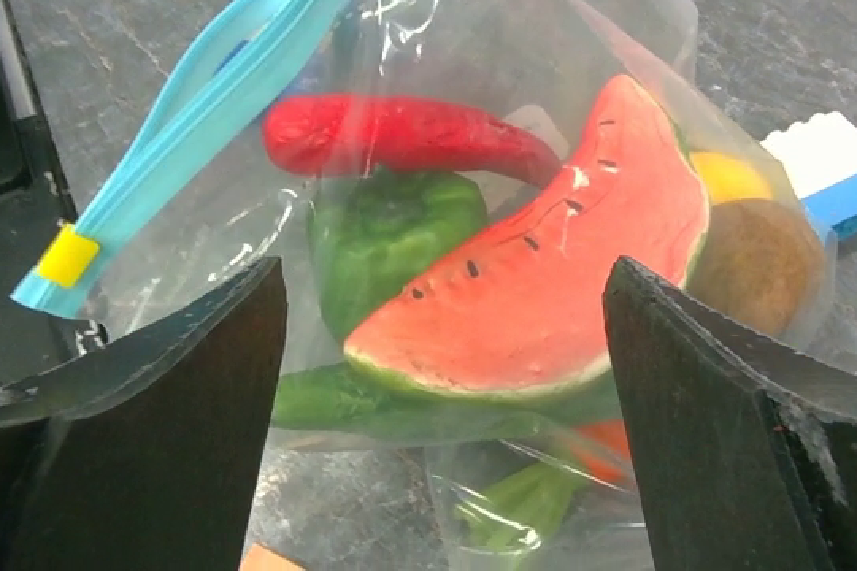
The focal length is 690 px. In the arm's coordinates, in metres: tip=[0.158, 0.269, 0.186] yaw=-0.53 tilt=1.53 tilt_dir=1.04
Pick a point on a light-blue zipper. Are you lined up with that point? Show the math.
Light-blue zipper: pixel (215, 95)
Going straight down, the gripper lands at: (440, 368)
Gap right in the image ≈ -0.058 m
Gap up in the image ≈ 0.043 m
Image right, in the arm's axes = (cos(yaw), sin(yaw)) = (cos(-0.53), sin(-0.53)) = (0.863, -0.506)
Image up, in the arm's axes = (-sin(yaw), cos(yaw)) = (0.506, 0.863)
Move = gap right × image right + gap up × image up = -0.058 × (0.863, -0.506) + 0.043 × (0.506, 0.863) = (-0.028, 0.066) m
Goal = tip + move = (0.158, 0.269) + (-0.028, 0.066) = (0.130, 0.335) m
Distance to move = √((-0.028)² + 0.066²) = 0.072 m
Lined up (within 0.02 m)? 0.072 ≥ 0.02, so no
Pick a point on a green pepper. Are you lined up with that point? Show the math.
Green pepper: pixel (402, 218)
Going straight down, the gripper lands at: (440, 368)
Gap right in the image ≈ -0.014 m
Gap up in the image ≈ 0.057 m
Image right, in the arm's axes = (cos(yaw), sin(yaw)) = (cos(-0.53), sin(-0.53)) = (0.863, -0.506)
Image up, in the arm's axes = (-sin(yaw), cos(yaw)) = (0.506, 0.863)
Move = gap right × image right + gap up × image up = -0.014 × (0.863, -0.506) + 0.057 × (0.506, 0.863) = (0.017, 0.056) m
Goal = tip + move = (0.158, 0.269) + (0.017, 0.056) = (0.175, 0.325) m
Distance to move = √(0.017² + 0.056²) = 0.059 m
Lined up (within 0.02 m)? 0.059 ≥ 0.02, so no
